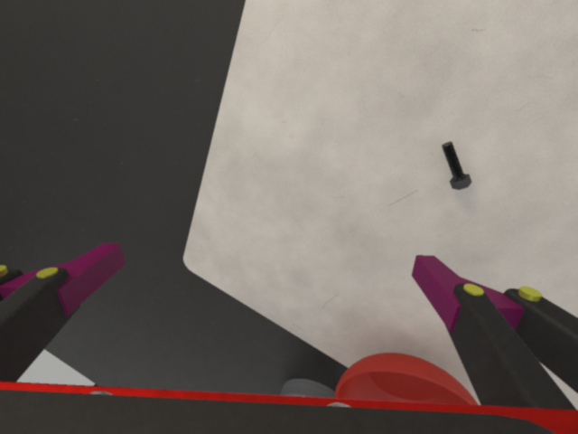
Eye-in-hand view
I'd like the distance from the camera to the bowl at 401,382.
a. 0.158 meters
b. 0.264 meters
b
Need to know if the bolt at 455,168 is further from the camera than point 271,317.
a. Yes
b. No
b
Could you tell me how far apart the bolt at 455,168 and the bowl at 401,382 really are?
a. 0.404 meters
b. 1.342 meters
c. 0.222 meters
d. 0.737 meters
c
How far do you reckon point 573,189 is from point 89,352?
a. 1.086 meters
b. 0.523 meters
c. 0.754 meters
c
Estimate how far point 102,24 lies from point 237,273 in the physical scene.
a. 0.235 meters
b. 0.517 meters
a
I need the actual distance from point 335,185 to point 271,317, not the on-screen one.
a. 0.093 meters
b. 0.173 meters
b
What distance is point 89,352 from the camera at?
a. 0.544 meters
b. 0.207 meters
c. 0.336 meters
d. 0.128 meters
a
